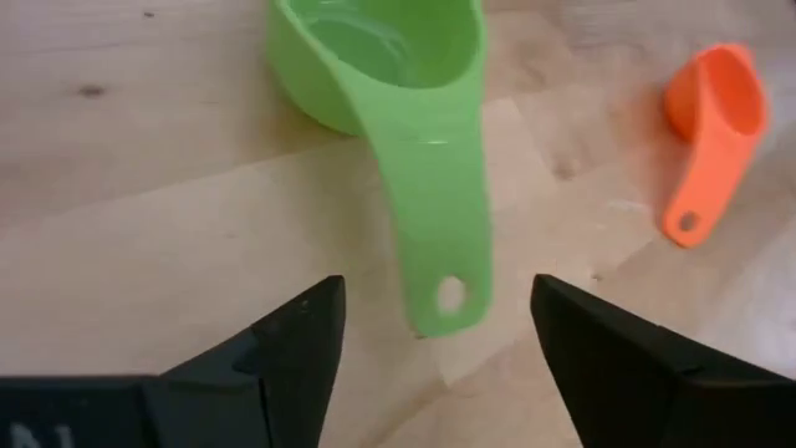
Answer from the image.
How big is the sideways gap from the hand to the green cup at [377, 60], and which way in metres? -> left by 0.019
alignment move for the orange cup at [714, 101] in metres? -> right by 0.167 and up by 0.046
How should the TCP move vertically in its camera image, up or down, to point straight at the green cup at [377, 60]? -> up
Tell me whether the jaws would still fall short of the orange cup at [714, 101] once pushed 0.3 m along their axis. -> nope
